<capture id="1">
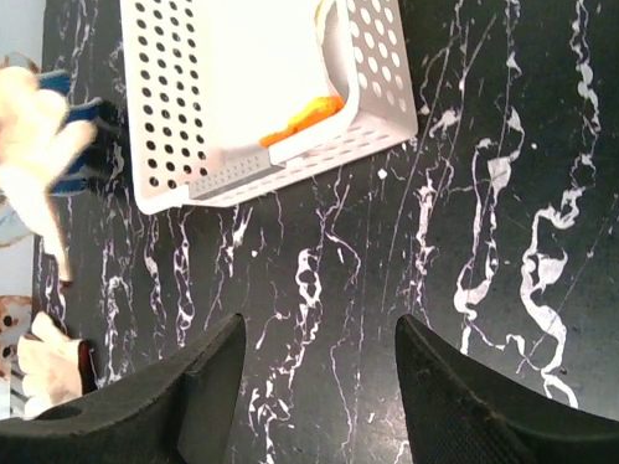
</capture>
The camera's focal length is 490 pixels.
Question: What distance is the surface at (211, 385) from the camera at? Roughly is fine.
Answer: 10cm from the camera.

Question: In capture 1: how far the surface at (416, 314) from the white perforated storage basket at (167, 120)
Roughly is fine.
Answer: Straight line: 25cm.

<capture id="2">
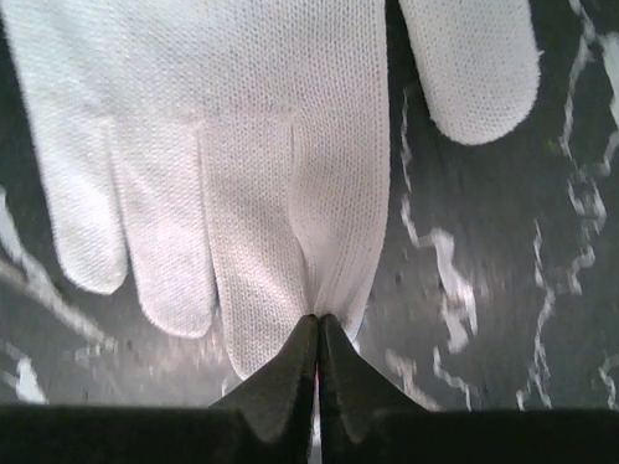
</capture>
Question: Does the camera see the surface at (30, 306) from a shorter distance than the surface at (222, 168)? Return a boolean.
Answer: False

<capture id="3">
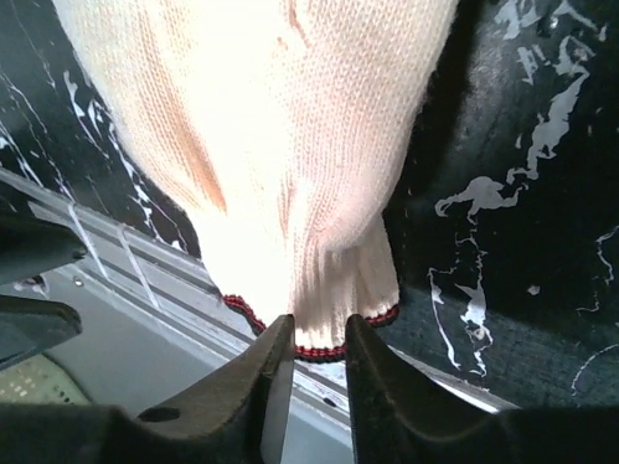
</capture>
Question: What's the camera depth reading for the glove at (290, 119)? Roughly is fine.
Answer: 11cm from the camera.

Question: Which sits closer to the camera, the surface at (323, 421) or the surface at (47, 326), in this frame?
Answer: The surface at (47, 326).

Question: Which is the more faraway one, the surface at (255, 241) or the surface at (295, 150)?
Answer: The surface at (255, 241) sits farther back.

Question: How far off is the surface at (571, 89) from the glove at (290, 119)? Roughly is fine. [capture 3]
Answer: 6cm

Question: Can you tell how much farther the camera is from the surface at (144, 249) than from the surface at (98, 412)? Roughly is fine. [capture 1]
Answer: The surface at (144, 249) is 45cm farther back.

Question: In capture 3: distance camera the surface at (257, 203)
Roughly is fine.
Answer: That's 13cm.

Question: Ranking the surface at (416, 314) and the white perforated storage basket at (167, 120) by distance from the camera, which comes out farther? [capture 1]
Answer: The white perforated storage basket at (167, 120), I'd say.

